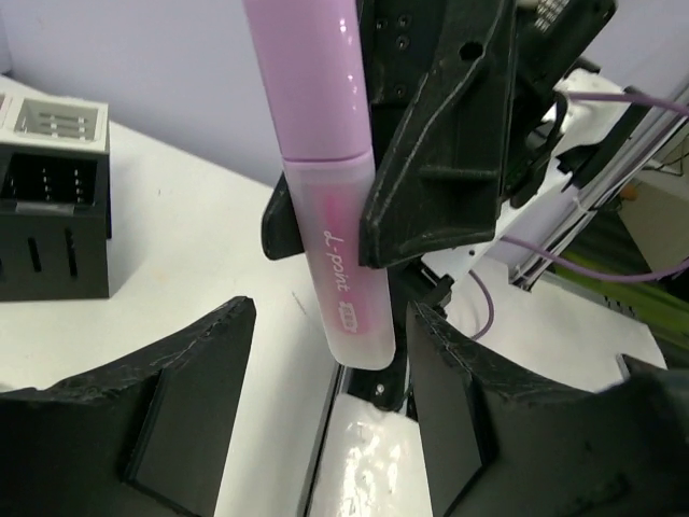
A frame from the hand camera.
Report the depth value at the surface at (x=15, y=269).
41.8 cm
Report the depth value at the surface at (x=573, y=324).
77.2 cm
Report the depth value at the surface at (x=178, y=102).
72.2 cm
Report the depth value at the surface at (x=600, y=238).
302.3 cm
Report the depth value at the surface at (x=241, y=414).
44.9 cm
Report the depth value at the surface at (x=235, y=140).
74.6 cm
